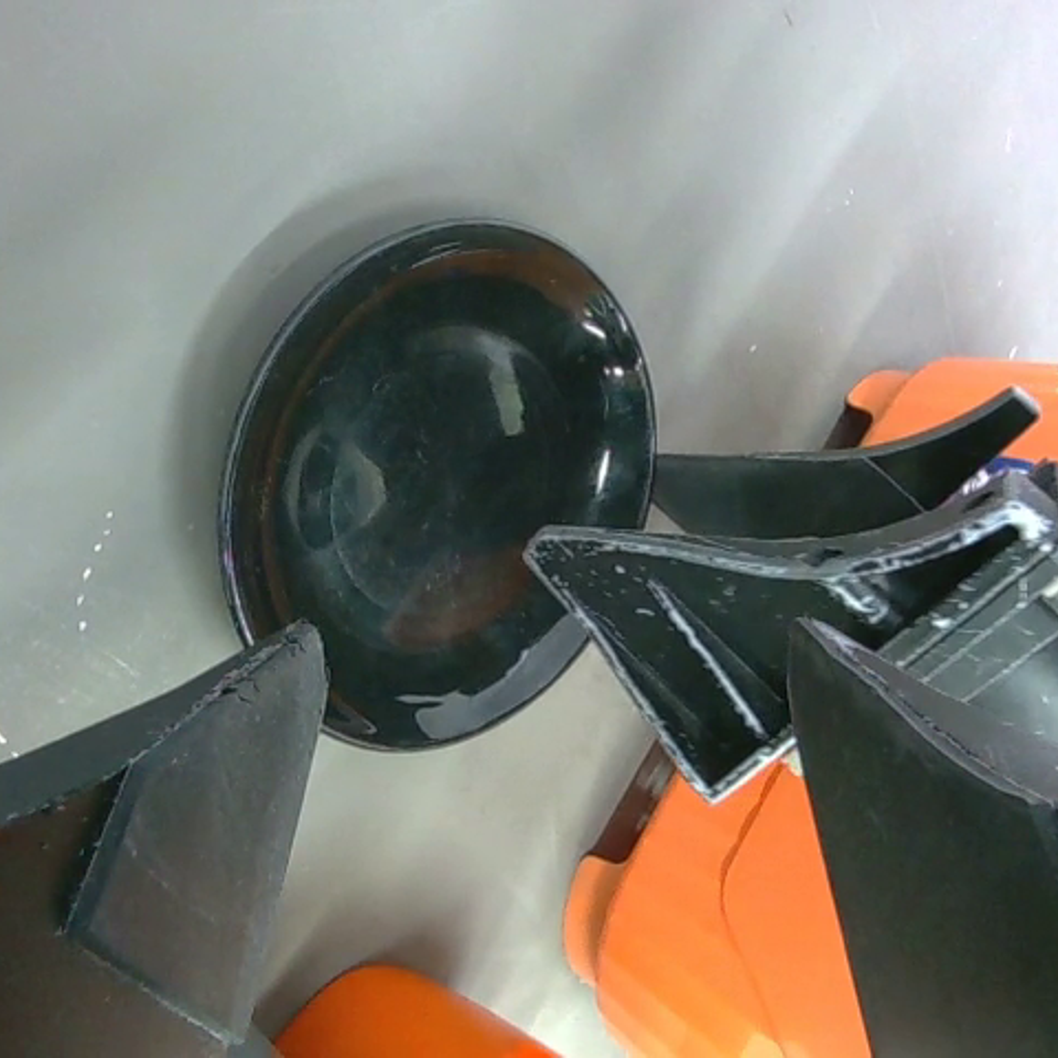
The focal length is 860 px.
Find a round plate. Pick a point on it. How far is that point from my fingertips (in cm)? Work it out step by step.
Where the fingertips would meet: pixel (552, 641), depth ≈ 14.9 cm
Round plate: pixel (450, 402), depth ≈ 24.0 cm
Ahead = object depth − fingertip depth = 24.0 − 14.9 = 9.1 cm
Right of the fingertips ≈ -2.8 cm
Down from the fingertips ≈ -5.5 cm
Straight-line distance = √(ahead² + right² + down²) = √(9.1² + (-2.8)² + (-5.5)²) = 11.0 cm
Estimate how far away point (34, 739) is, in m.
0.193
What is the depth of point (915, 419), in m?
0.365
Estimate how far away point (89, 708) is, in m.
0.200
